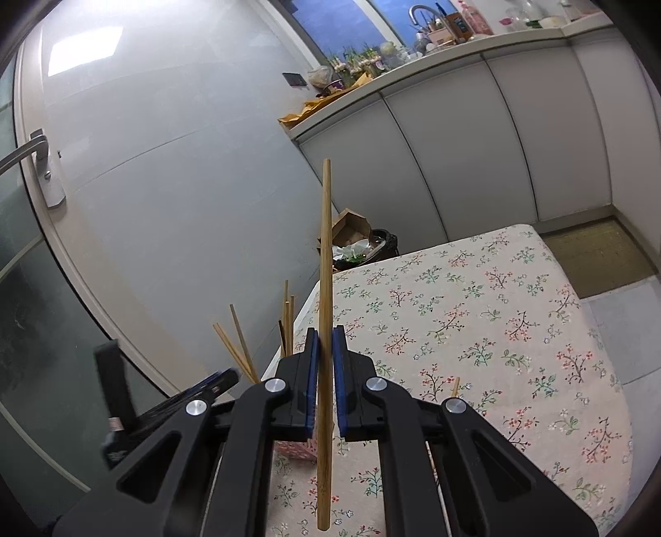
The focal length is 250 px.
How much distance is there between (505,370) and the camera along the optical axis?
0.249 metres

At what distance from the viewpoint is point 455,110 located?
0.630m

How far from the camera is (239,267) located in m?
0.660

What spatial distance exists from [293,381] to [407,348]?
1.133ft

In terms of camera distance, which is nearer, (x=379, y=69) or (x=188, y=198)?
(x=188, y=198)

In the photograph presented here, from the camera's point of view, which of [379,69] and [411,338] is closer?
[411,338]

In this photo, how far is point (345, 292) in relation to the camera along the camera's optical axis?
612 mm

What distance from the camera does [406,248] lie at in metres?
1.037

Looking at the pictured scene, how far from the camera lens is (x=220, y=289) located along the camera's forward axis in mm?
602

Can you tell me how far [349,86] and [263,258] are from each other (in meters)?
1.157

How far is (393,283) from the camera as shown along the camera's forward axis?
535 mm

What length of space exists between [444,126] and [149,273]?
95.4cm

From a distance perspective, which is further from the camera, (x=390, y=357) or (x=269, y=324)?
(x=269, y=324)

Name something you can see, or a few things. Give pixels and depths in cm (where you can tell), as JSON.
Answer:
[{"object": "grey door", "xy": [51, 320]}, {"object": "single wooden chopstick", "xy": [325, 269]}, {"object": "table", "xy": [496, 331], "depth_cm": 30.4}, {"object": "handle", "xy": [25, 153]}, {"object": "cardboard box", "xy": [354, 237]}]

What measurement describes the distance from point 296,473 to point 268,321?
461 mm

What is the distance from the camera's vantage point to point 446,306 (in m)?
0.402

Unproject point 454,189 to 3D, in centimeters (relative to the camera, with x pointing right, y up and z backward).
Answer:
(46.5, 30.5, -80.6)

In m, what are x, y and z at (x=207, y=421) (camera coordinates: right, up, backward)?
(-0.034, -0.043, -0.059)
